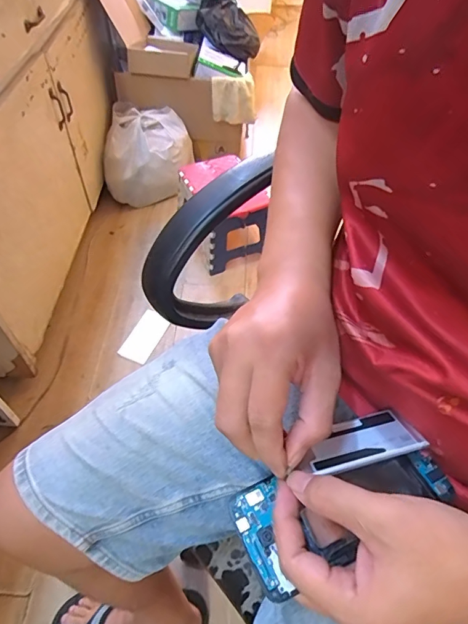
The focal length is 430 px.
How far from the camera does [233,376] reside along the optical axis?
275mm

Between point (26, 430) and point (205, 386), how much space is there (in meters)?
0.777

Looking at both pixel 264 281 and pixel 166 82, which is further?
pixel 166 82

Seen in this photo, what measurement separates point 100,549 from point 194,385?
0.607ft

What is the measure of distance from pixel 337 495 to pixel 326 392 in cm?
6.4

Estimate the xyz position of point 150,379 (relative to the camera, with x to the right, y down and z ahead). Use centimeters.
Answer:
(-8.5, 6.9, 43.7)

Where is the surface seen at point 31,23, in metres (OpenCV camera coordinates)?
(-0.455, -0.647, 0.958)

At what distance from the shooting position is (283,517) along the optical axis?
10.85 inches

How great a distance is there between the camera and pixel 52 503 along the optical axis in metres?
0.408

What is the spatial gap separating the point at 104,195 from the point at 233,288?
57.5cm

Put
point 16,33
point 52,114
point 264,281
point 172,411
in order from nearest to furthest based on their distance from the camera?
point 264,281 → point 172,411 → point 16,33 → point 52,114

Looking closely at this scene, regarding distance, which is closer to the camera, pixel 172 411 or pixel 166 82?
pixel 172 411

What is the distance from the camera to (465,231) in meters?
0.233

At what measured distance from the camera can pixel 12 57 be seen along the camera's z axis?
2.960 feet

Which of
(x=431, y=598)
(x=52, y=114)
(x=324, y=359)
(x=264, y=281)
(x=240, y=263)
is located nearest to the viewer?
(x=431, y=598)

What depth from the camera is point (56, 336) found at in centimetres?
117.0

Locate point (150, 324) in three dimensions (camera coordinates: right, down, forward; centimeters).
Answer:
(-23.4, 3.4, 119.9)

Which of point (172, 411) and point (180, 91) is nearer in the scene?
point (172, 411)

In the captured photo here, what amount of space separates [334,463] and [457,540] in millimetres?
86

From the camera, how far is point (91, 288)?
128.7 centimetres

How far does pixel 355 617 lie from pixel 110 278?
120.9cm

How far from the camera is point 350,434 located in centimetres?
31.8

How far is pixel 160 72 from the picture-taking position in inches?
55.23
